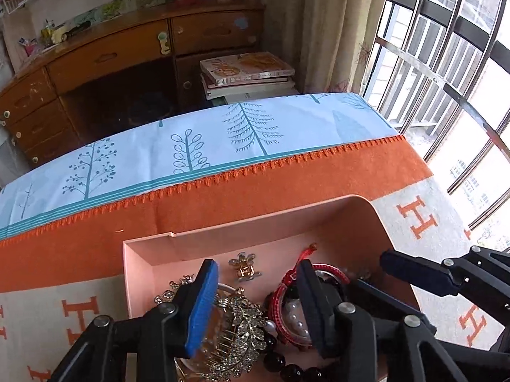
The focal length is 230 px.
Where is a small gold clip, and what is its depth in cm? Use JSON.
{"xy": [244, 266], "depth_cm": 16.9}
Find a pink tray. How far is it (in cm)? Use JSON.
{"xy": [257, 226], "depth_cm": 15.5}
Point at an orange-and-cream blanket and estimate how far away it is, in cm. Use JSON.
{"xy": [294, 181], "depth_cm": 22.4}
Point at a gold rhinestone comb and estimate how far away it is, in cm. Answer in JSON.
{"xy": [234, 333], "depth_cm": 11.9}
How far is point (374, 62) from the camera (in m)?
0.612
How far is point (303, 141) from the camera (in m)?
0.260
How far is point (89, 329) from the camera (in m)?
0.057
